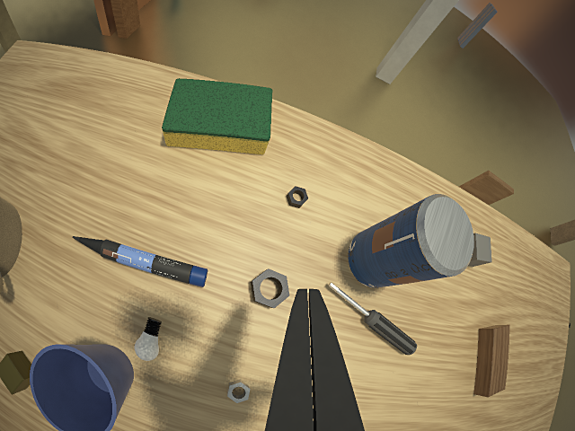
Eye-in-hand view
In camera coordinates, the screwdriver near column 382, row 326 has a depth of 26.2cm.
Measured from the camera, the nut near column 279, row 283 is 25.5cm away.
Measured point to point, the nut near column 279, row 283 and the bulb near column 148, row 340 are 13.1cm apart.
Relative to the can near column 414, row 245, the spot at column 77, row 72 is further back by 8.8cm.
The distance from the camera to the spot at column 270, row 326 minus the distance to the bulb near column 148, row 340 comes out to 5.0cm.
